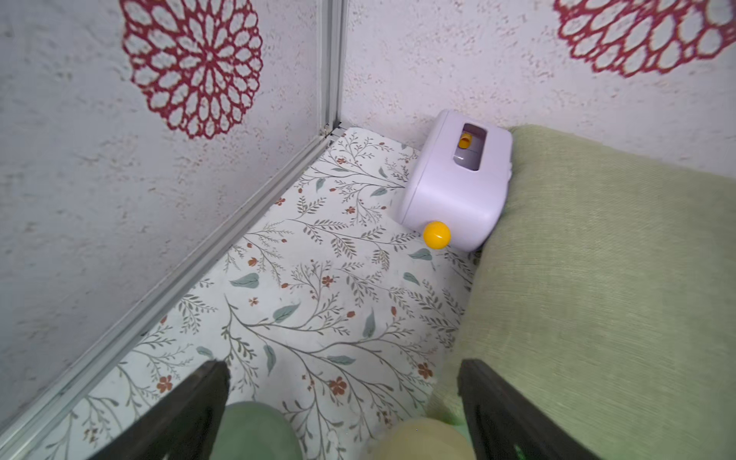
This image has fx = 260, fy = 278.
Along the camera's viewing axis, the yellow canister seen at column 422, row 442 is 15.9 cm out.
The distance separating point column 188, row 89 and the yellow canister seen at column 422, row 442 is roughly 37.0 cm.
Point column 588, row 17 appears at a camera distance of 30.1 cm.
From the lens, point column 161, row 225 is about 32.1 cm away.
